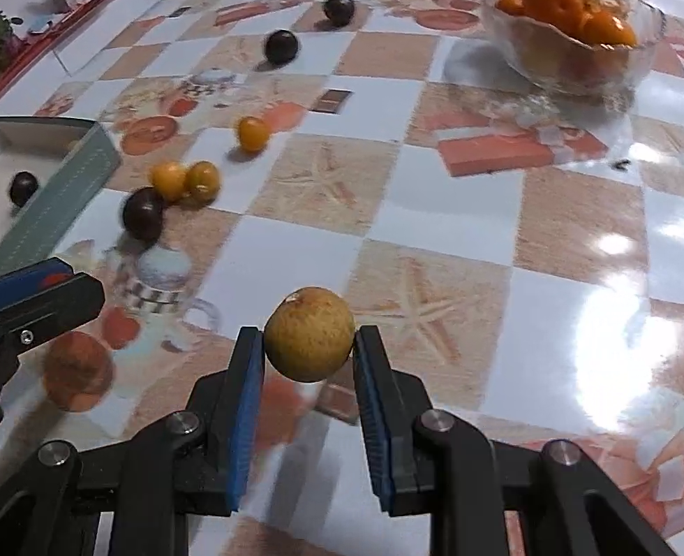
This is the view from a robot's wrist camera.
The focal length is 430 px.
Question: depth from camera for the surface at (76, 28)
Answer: 1453 mm.

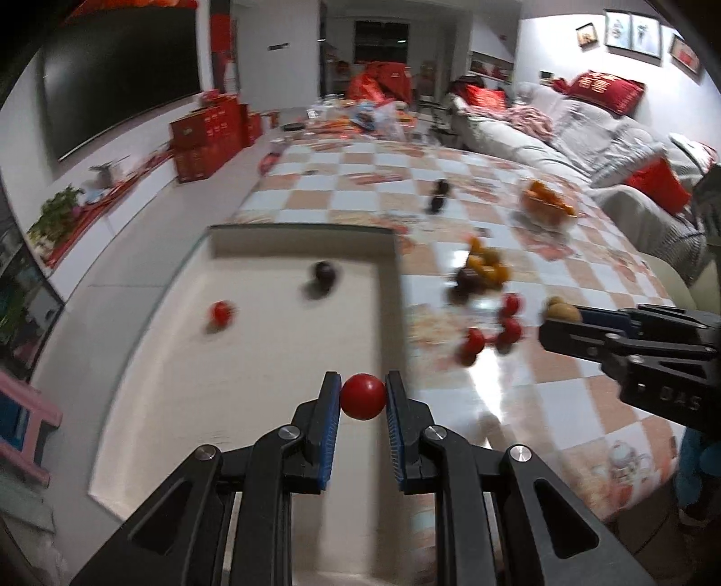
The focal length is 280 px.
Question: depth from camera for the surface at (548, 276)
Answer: 292 mm.

